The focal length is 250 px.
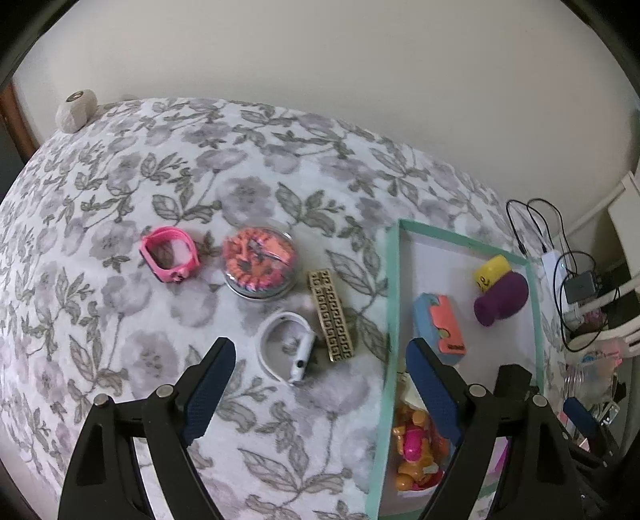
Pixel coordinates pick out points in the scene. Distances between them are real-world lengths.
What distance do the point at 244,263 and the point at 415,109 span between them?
35.1 centimetres

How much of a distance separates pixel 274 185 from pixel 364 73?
0.777 ft

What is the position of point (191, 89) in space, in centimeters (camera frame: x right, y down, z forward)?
(-24.6, -35.8, 32.6)

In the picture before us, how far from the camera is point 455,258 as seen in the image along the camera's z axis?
258mm

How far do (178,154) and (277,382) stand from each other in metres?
0.30

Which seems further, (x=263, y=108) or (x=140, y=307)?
(x=263, y=108)

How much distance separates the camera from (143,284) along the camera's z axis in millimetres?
192

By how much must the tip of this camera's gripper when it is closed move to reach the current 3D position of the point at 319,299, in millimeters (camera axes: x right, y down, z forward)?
(1, -14, 72)

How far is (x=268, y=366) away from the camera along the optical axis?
0.571ft

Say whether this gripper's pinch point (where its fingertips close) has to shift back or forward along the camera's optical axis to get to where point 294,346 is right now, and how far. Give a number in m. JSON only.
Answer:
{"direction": "forward", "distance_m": 0.067}

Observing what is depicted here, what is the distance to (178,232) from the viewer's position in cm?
20.5

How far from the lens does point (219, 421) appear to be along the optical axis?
0.533 ft

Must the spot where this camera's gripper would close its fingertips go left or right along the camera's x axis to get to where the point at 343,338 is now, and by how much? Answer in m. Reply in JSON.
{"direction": "right", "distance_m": 0.020}

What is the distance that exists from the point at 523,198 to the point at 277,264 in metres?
0.51

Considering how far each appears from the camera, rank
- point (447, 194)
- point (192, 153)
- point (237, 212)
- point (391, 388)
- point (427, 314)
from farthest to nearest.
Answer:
point (447, 194) > point (192, 153) > point (237, 212) > point (427, 314) > point (391, 388)

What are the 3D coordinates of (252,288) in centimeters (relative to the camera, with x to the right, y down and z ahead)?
(-5.1, 1.0, 18.5)

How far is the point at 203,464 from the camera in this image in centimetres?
14.3

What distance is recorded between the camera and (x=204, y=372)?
0.260 feet

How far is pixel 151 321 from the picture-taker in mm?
182

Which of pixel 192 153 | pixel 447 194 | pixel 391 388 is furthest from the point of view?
pixel 447 194

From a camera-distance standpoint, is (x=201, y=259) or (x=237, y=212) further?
(x=237, y=212)

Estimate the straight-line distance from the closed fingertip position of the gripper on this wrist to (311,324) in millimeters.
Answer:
77

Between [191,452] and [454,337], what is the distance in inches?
9.45

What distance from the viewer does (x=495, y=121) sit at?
26.5 centimetres

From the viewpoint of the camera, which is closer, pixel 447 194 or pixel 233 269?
pixel 233 269

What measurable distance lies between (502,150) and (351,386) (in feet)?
1.47

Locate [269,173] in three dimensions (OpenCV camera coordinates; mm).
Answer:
(-57, -116, 262)
